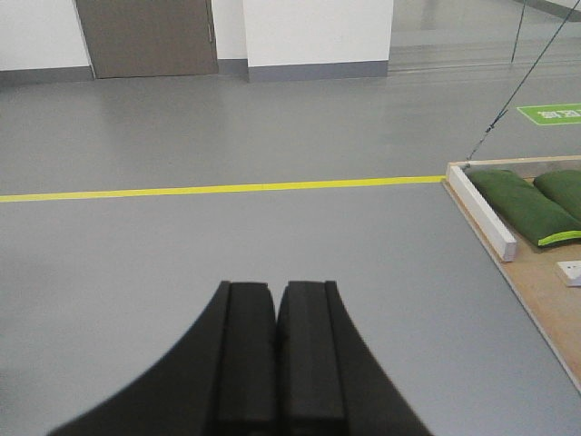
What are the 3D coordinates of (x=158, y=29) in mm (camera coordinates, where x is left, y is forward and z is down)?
(845, 3184, -1183)

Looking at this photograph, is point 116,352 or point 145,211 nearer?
point 116,352

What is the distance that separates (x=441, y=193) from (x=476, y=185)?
0.13 meters

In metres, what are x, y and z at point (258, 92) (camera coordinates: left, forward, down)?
(0.134, 2.951, -0.693)

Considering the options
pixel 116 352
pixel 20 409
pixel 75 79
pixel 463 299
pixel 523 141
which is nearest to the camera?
pixel 20 409

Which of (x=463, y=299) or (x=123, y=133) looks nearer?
(x=463, y=299)

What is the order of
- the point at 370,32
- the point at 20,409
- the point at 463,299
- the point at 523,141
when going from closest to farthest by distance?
1. the point at 20,409
2. the point at 463,299
3. the point at 523,141
4. the point at 370,32

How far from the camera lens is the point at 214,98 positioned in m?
2.89

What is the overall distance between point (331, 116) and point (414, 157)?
627 mm

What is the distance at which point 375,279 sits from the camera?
1.39m

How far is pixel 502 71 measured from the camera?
303.9 cm

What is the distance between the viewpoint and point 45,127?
8.601 ft

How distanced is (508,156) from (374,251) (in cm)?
98.5

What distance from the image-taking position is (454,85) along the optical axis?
285.5cm

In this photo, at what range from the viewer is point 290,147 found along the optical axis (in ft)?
7.32

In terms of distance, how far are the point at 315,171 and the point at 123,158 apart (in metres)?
0.95

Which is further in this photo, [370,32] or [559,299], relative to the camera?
[370,32]

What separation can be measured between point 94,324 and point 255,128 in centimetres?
142.3

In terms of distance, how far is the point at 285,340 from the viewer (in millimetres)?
103

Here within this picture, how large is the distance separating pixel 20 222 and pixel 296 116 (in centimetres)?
146.8

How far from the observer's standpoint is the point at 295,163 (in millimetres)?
2084

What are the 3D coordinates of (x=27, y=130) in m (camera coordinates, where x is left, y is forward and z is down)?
(1.434, 2.594, -0.386)

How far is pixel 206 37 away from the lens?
10.522ft
